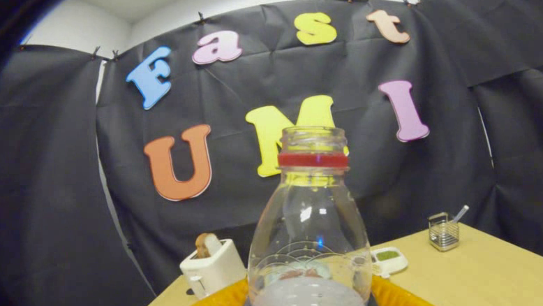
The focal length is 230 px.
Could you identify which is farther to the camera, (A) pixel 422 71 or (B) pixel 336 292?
(A) pixel 422 71

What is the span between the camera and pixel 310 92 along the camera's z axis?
35.06 inches

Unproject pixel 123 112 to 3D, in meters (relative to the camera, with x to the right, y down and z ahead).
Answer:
(-0.737, -0.263, 0.945)

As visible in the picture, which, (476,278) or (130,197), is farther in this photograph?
(130,197)

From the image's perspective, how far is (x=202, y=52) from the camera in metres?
0.982

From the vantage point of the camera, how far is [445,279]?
335 mm

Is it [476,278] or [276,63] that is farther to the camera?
[276,63]

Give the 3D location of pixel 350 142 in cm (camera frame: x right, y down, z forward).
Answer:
(29.2, -5.3, 82.6)

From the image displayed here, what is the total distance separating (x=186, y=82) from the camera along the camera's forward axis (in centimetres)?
95.3

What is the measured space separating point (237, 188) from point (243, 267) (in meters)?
0.323

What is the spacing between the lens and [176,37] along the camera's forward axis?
1027 mm

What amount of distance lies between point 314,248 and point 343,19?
1.256 metres

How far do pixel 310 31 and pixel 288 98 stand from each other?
443 mm

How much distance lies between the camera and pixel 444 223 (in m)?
0.498

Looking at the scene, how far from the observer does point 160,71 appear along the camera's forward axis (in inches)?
38.81

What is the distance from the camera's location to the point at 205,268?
50.3 cm

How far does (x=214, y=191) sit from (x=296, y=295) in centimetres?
79.7

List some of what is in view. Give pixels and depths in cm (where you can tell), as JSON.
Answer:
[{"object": "table", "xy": [502, 280]}, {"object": "orange mat", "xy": [404, 305], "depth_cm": 7.0}, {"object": "bottle", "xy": [308, 263], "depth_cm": 7.8}, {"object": "red ring", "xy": [313, 159]}, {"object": "white toaster-like box", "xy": [212, 266], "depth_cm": 51.0}, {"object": "spoon", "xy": [461, 213], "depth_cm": 47.5}]
